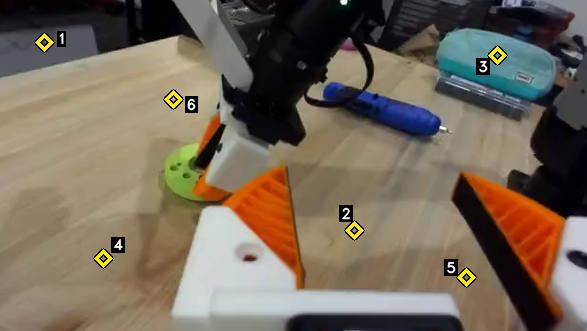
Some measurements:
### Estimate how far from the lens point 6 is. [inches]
about 21.5 inches

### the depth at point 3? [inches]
about 29.2 inches

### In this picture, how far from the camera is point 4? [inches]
about 12.1 inches

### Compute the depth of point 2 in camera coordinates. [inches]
about 15.4 inches

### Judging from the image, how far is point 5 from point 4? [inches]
about 14.1 inches

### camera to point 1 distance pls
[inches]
about 51.1 inches

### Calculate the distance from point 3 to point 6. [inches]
about 26.1 inches

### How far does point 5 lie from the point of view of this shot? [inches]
about 14.4 inches

